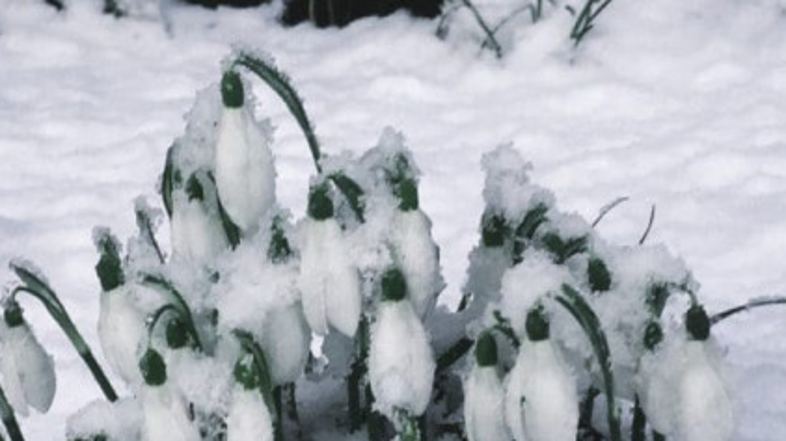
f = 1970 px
Find the real distance, not the image one, between the snowdrop flower at (243, 159) and the surface at (406, 374). Measure in inches.
2.0 in
Would you say the snowdrop flower at (243, 159) sits under 33 in away from the camera? Yes or no?
Yes
the surface at (406, 374) or the surface at (768, 399) nearer to camera
The surface at (406, 374)
What is the depth value of the surface at (565, 252) in inches?
13.8 in
Tell me how far into the scene the surface at (203, 399) sits, measured from the camera. Measure in inches.
12.9 in
Between the surface at (768, 399) and the surface at (203, 399), what's the distance in inches?
7.8 in
